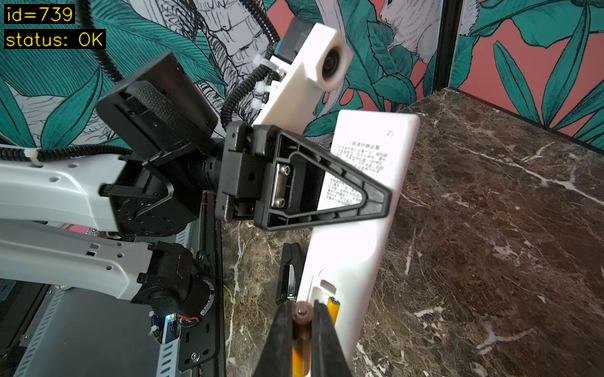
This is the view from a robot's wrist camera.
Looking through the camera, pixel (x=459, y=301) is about 29.8 centimetres away.
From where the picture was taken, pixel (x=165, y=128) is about 16.2 centimetres away.
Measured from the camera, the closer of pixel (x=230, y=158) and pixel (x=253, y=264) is pixel (x=230, y=158).
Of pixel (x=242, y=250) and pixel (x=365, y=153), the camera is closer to pixel (x=365, y=153).
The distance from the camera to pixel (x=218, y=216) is 14.4 centimetres.
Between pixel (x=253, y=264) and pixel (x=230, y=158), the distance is 34.6 centimetres.
